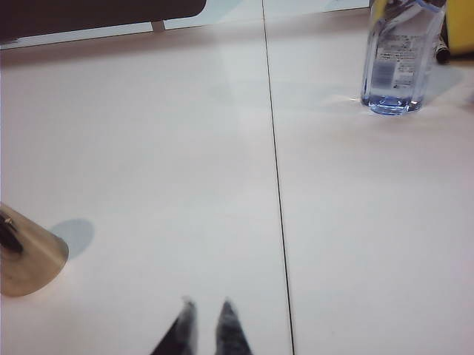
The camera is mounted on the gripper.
### Which side of the bottle seen at column 405, row 26 is the inner side, facing the shiny gold metal jigger, in the image, left or right?
Left.

### After mirroring the image left-to-right, on which side of the gripper, right or left, would the shiny gold metal jigger sit?
Right.

### Reading the picture upward from its lower edge, which comes last, the shiny gold metal jigger or the bottle seen at column 405, row 26?
The bottle.

